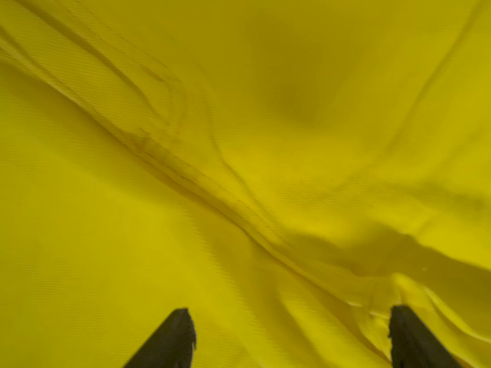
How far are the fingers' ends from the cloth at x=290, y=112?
It measures 9.2 centimeters.
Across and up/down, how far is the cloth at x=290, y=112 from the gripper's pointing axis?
Move 0.4 centimeters to the right and 3.8 centimeters up.
